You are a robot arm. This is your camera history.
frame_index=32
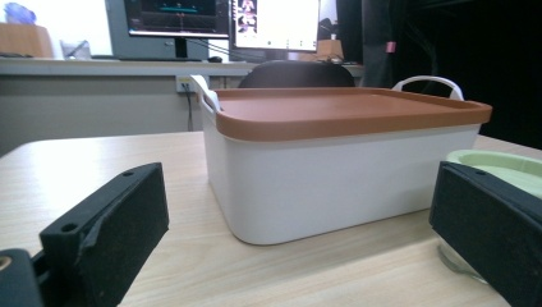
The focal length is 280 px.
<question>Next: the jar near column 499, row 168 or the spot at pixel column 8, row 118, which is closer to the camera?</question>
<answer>the jar near column 499, row 168</answer>
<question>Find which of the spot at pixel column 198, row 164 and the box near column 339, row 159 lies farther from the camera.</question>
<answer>the spot at pixel column 198, row 164</answer>
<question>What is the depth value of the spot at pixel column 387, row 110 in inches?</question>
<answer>10.9 inches</answer>
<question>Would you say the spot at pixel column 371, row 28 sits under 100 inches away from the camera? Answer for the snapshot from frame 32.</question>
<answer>yep</answer>
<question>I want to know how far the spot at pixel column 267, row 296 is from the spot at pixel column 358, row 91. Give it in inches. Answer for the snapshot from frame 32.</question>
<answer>12.1 inches</answer>
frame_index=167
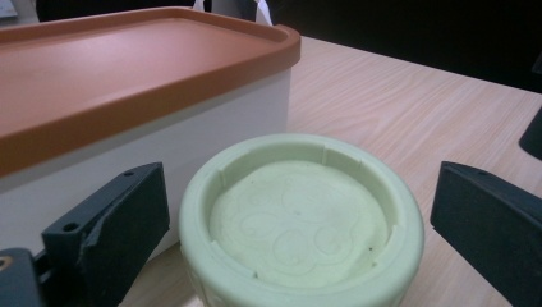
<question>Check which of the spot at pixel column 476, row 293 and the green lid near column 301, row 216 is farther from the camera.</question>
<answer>the spot at pixel column 476, row 293</answer>
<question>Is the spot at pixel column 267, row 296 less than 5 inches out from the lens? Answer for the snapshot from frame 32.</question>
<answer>nope</answer>
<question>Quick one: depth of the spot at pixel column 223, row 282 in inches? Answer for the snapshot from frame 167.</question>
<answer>2.8 inches</answer>
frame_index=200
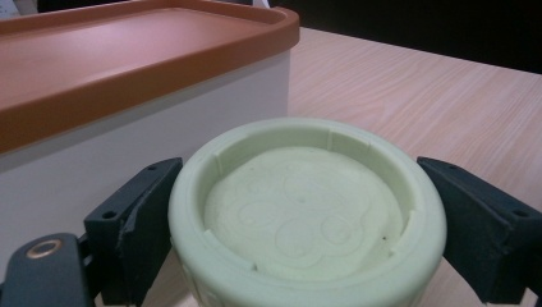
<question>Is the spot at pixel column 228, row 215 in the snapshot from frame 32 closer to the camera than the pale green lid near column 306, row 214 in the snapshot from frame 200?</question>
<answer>nope</answer>
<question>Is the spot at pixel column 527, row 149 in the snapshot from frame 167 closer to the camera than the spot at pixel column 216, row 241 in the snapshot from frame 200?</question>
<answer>nope</answer>
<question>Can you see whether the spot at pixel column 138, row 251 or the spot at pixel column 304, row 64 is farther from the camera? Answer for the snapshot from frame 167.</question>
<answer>the spot at pixel column 304, row 64</answer>
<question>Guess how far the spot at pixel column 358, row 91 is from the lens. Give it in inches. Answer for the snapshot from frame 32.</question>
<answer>15.4 inches</answer>
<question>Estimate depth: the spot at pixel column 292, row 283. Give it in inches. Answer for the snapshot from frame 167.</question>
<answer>3.1 inches</answer>
